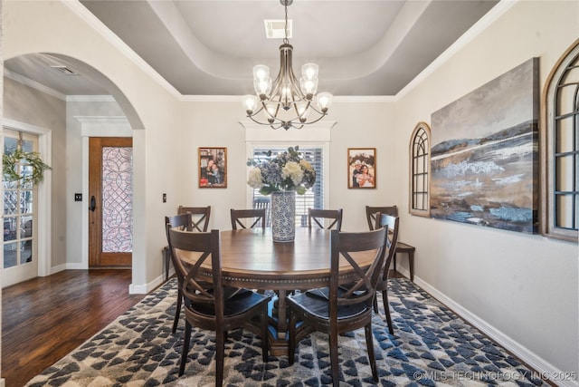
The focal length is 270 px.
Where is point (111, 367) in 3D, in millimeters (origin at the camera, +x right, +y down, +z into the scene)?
(-1184, 1157, 1767)

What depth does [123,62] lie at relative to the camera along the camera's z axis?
271cm

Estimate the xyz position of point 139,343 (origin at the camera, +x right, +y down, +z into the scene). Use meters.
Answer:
(-1.15, 1.15, 2.03)

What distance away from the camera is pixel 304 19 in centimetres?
271

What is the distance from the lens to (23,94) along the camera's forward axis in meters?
3.48

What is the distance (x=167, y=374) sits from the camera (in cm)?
169

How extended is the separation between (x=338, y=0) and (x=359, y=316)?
8.75ft

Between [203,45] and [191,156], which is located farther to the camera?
[191,156]

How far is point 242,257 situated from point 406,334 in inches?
59.8

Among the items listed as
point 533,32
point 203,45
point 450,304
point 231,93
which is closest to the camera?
point 533,32

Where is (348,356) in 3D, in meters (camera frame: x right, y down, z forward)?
(0.42, 1.15, 1.88)

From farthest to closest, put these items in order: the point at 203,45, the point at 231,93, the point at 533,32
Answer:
the point at 231,93, the point at 203,45, the point at 533,32

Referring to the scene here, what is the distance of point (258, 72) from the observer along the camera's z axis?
2.22 meters

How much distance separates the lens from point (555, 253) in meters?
1.67

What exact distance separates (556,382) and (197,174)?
418 cm

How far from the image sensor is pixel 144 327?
2.27 metres

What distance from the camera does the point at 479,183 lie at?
2.28 metres

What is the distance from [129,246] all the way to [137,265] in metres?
1.29

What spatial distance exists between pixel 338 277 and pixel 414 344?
1092mm

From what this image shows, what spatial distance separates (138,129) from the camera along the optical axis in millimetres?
3074

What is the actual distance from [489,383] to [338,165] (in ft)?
9.79

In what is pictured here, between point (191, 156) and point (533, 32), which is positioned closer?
point (533, 32)

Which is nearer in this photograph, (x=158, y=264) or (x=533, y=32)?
(x=533, y=32)
